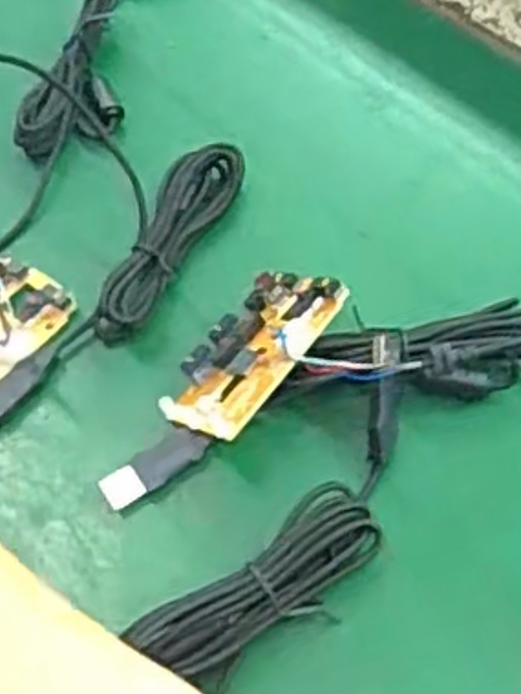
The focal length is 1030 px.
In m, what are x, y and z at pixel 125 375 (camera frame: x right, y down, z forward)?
(-0.054, 0.011, 0.420)

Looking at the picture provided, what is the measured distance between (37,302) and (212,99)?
14.0 centimetres

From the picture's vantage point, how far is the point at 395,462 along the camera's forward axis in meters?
0.387

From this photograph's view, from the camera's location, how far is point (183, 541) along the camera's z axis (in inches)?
15.29

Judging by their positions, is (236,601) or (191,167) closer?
(236,601)

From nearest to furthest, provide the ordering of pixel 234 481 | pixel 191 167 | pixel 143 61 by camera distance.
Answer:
pixel 234 481 → pixel 191 167 → pixel 143 61

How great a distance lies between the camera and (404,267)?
437mm

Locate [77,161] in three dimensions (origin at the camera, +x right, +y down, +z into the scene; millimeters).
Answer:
(-85, -87, 485)

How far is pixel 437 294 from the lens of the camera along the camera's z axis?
1.399 ft

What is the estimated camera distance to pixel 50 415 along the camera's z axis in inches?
16.27

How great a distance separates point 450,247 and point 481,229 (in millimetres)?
17

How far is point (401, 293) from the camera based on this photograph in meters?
0.430

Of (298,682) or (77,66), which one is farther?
(77,66)

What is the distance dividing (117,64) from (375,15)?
13.4cm

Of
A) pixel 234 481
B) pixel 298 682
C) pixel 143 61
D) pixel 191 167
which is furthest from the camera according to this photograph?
pixel 143 61

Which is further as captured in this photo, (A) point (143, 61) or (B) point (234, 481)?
(A) point (143, 61)

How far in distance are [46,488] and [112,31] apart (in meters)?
0.252

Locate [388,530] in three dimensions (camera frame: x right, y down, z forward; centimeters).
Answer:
(4.7, 6.7, 37.6)

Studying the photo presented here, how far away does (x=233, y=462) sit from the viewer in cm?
39.6

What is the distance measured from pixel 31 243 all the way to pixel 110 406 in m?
0.102

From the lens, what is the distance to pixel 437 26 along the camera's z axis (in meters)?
0.511

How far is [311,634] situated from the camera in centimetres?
35.7

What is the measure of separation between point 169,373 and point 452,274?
125 mm
